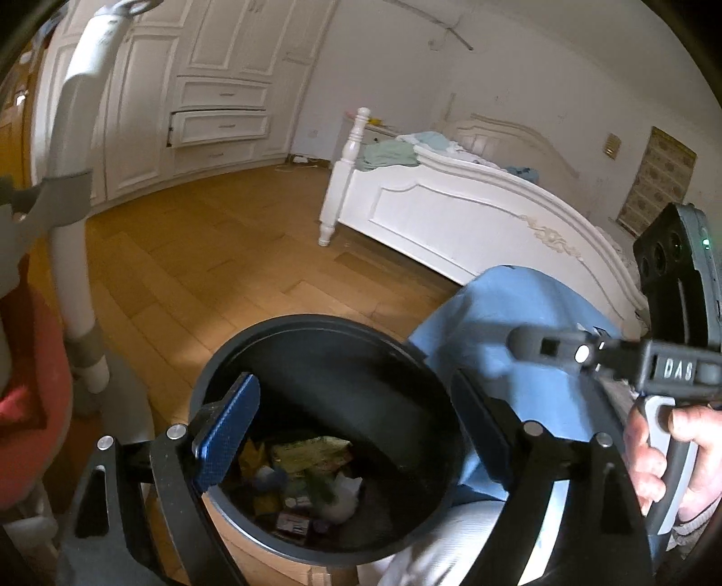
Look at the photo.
Give a pixel on the wooden floor, and its distance along the optical axis in cm. 203,253, 106.8 centimeters
Locate a blue cloth and estimate the distance from the camera (cm). 533,316, 29.9 centimeters
From this vantage point, how far off is the white bed near 452,216? 108.0 centimeters, roughly.
What distance is the spot at pixel 398,65 from the camera at? It's about 204.7 centimeters away.
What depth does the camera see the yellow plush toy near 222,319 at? I can't spot any yellow plush toy.
